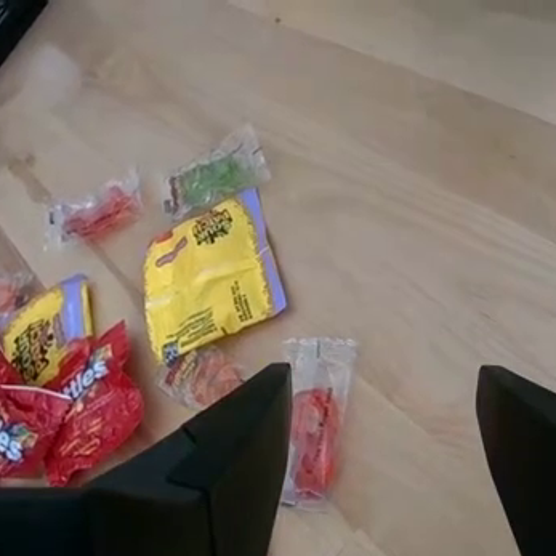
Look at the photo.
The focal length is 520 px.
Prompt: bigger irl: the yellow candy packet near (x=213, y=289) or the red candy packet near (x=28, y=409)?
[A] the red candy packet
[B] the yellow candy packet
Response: B

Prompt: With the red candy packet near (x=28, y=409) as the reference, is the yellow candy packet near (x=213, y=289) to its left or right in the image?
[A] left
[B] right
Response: B

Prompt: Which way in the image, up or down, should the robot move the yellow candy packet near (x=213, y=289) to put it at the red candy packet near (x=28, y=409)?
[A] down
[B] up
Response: A

